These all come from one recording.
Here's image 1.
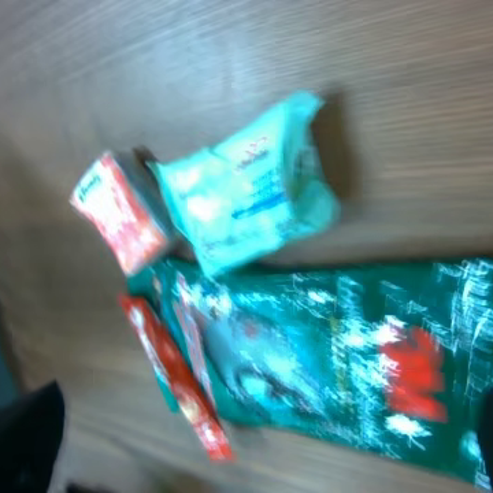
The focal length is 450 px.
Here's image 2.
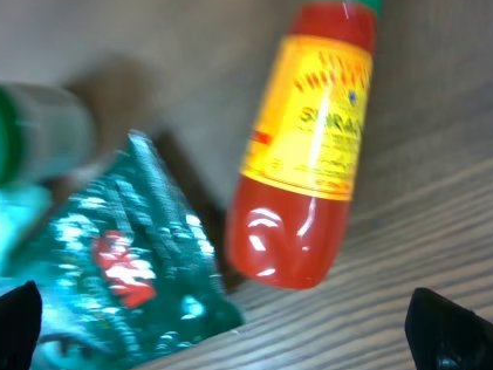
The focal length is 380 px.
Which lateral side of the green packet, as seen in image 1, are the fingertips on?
left
